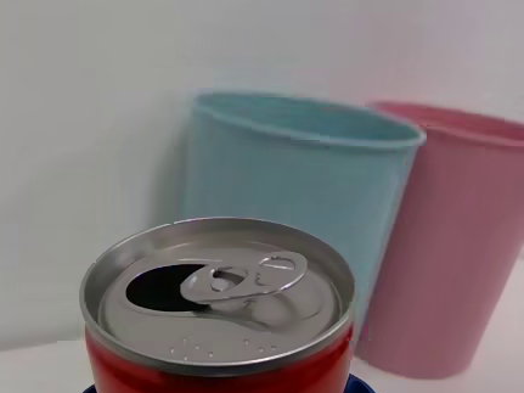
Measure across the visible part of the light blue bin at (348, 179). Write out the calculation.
Physical size ≈ 14.3 cm
Edge pixels: (189, 159), (390, 228)
Size in the image = sqrt((390 - 189)^2 + (228 - 159)^2) = 213 px
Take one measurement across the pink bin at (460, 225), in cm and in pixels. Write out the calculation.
Physical size ≈ 26.2 cm
Edge pixels: (435, 377), (451, 109)
Size in the image = sqrt((451 - 435)^2 + (377 - 109)^2) = 268 px
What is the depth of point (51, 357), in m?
0.405
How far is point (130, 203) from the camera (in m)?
0.402
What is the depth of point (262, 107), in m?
0.404
